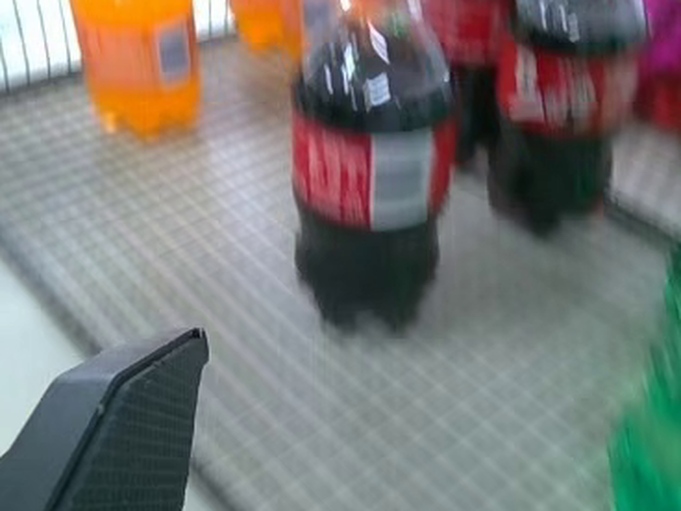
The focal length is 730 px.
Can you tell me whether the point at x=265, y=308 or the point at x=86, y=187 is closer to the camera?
The point at x=265, y=308
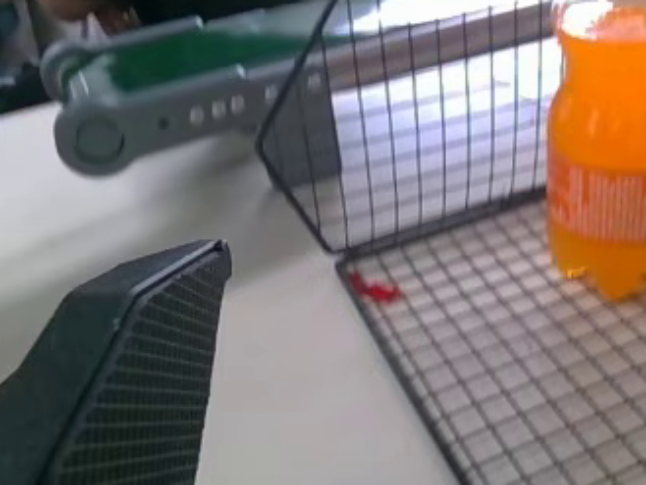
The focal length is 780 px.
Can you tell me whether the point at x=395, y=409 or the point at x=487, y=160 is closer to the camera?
The point at x=395, y=409
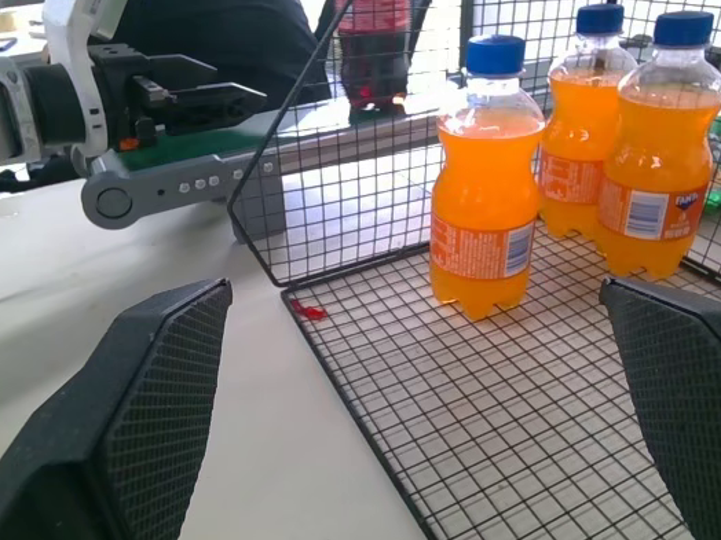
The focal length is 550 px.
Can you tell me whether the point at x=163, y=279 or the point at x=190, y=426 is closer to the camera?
The point at x=190, y=426
